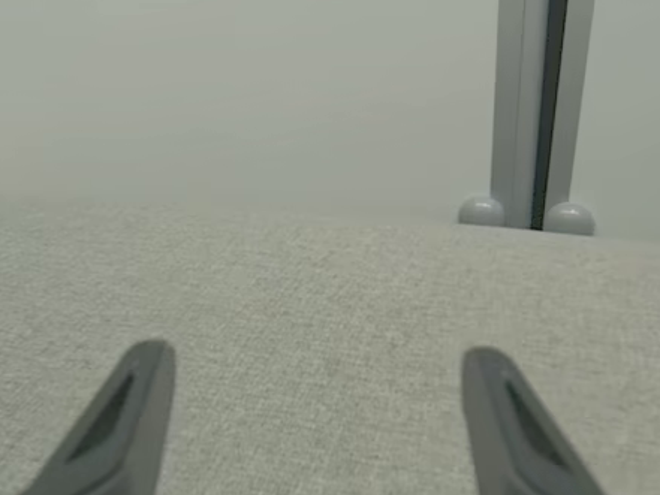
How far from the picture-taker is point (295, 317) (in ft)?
0.856

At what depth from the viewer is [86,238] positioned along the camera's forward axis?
347mm

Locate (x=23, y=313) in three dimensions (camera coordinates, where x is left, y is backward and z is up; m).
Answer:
(0.118, -0.278, -0.025)

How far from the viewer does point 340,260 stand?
0.306 meters

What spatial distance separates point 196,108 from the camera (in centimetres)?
66.3

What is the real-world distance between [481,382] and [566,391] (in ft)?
0.429

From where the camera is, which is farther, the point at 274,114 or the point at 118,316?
the point at 274,114

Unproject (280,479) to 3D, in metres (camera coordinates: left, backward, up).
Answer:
(0.013, -0.189, -0.062)

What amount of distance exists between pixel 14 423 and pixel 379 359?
115mm

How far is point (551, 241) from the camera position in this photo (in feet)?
1.062

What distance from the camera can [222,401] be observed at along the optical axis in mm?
219

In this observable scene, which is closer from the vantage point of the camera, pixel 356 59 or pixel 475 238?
pixel 475 238

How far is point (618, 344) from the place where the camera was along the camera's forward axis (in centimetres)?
23.7

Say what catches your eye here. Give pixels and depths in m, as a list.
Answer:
- grey post (548, 20): 0.549 m

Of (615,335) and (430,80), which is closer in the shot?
(615,335)

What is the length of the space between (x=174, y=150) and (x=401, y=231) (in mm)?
409

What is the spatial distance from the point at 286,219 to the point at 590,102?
303 millimetres

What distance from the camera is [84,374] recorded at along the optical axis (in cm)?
23.7
